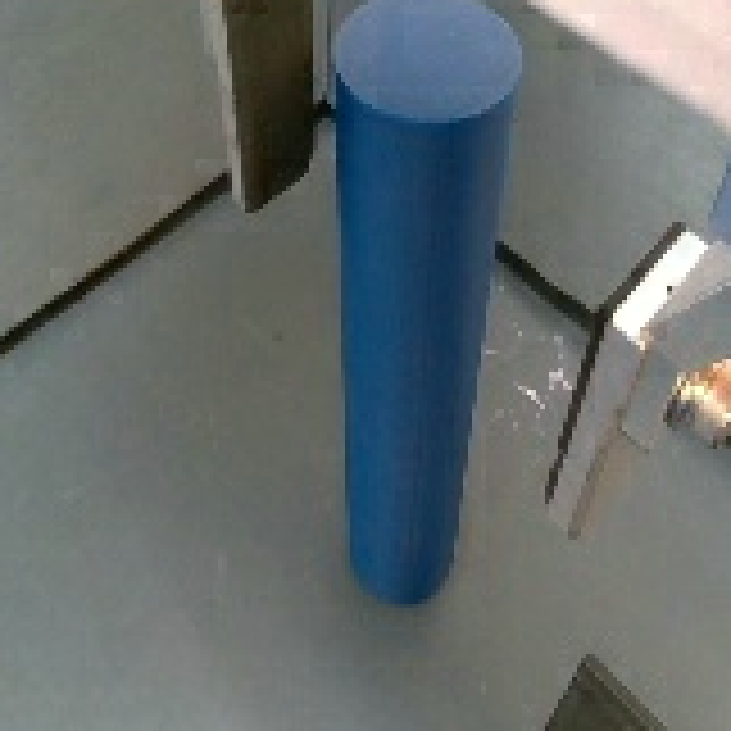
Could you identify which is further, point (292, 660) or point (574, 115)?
point (574, 115)

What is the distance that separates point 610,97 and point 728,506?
0.462 feet

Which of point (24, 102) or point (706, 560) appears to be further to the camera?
point (24, 102)

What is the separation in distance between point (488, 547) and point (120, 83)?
0.232 m

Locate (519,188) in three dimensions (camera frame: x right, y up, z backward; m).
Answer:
(0.072, 0.061, -0.338)

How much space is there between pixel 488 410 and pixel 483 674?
9.0 centimetres

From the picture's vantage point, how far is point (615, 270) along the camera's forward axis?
0.310 meters

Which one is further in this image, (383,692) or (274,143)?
(383,692)

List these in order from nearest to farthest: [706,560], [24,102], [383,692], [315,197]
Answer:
[383,692] < [706,560] < [24,102] < [315,197]

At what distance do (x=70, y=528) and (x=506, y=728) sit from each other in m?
0.171

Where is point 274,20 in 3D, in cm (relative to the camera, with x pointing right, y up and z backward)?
(-2.0, 5.7, -16.3)

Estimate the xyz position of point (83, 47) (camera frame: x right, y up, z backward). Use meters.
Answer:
(-0.128, 0.108, -0.332)

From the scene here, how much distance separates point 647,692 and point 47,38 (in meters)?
0.317

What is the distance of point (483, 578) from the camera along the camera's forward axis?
258mm

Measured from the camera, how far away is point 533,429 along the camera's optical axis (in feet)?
0.967

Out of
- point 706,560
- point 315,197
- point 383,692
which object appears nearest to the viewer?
point 383,692

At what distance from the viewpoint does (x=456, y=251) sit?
0.169m

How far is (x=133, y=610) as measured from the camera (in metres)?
0.251

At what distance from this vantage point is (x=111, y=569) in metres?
0.260

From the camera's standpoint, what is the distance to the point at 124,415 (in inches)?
11.70

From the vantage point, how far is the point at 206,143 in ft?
1.197

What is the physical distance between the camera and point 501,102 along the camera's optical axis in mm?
154

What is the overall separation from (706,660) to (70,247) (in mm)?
293
